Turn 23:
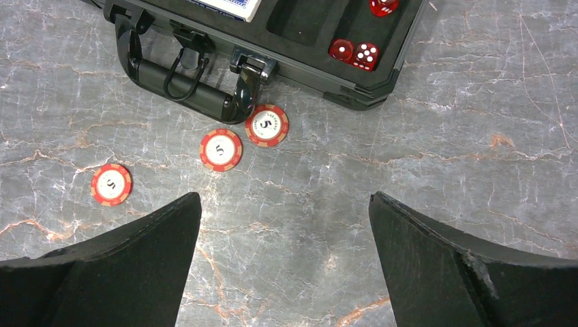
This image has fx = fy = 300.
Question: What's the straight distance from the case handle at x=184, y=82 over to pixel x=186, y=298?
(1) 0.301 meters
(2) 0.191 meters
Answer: (2) 0.191 meters

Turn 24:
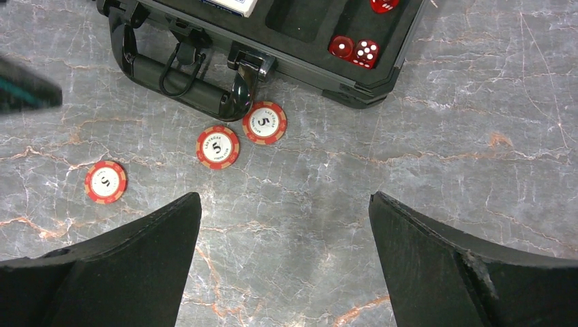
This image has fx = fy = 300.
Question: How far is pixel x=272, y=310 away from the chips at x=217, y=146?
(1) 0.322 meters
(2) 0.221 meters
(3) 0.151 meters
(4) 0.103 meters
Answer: (3) 0.151 meters

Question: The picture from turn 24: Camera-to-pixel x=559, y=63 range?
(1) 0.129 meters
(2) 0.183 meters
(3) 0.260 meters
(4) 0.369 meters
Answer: (3) 0.260 meters

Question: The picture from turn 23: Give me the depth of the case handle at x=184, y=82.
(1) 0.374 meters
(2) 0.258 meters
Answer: (2) 0.258 meters

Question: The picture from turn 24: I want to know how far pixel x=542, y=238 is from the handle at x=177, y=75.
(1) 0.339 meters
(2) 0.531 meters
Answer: (1) 0.339 meters

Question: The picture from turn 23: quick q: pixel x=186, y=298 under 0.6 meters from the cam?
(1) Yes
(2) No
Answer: (1) Yes

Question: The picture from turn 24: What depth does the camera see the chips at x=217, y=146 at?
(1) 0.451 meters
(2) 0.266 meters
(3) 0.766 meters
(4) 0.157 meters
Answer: (2) 0.266 meters

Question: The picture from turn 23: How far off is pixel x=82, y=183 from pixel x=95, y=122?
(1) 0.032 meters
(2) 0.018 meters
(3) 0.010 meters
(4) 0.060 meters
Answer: (4) 0.060 meters

